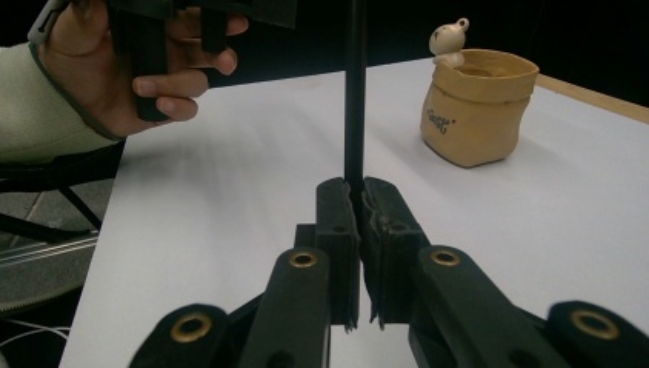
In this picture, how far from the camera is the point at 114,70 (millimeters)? 246 mm
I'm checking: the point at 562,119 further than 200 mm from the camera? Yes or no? yes
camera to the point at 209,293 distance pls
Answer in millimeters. 185 mm
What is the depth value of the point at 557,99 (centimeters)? 39.8 cm
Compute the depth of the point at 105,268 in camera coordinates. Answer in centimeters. 20.2 cm
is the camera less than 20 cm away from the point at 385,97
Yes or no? no
